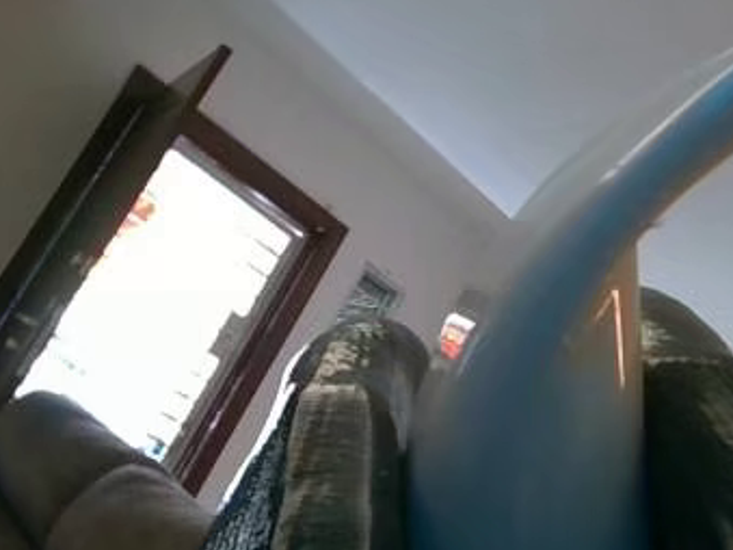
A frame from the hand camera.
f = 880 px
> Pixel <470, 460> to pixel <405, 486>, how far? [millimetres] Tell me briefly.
Straight line: 6 millimeters.
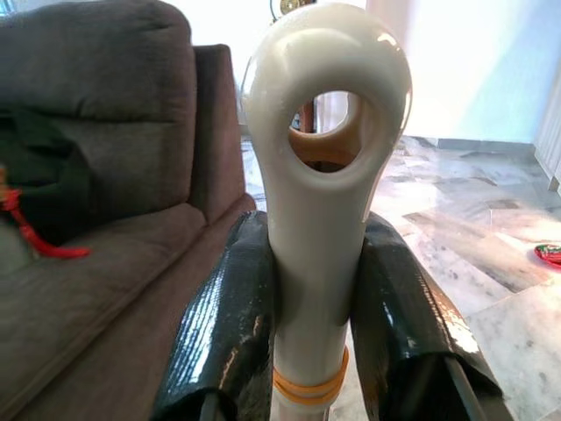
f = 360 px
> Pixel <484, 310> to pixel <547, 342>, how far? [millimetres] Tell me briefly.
Straight line: 168 millimeters.
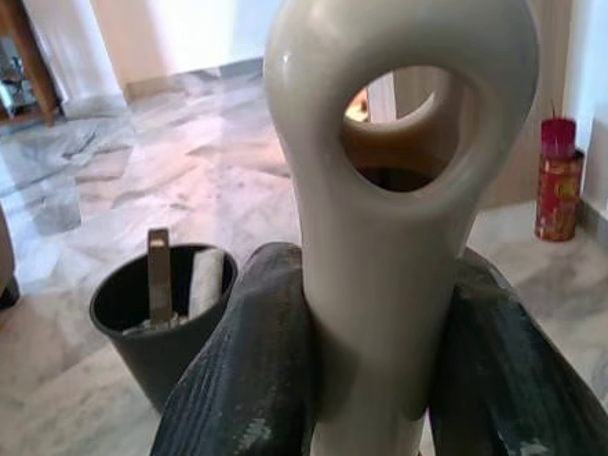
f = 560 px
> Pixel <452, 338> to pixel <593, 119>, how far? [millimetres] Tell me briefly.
Straight line: 1311 millimeters.
